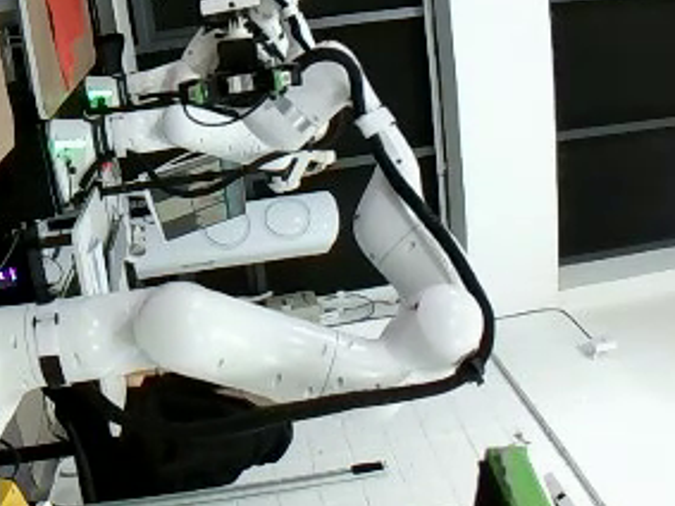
1. Let me know the depth of point (583, 418).
Estimated at 447 cm.
2. Which of these two is further from the camera: point (473, 175), point (79, 192)?
It would be point (473, 175).
3. I'd like the distance from the camera to point (614, 17).
That's 533 cm.
4. Give me the depth of point (437, 402).
Roughly 486 cm from the viewpoint.
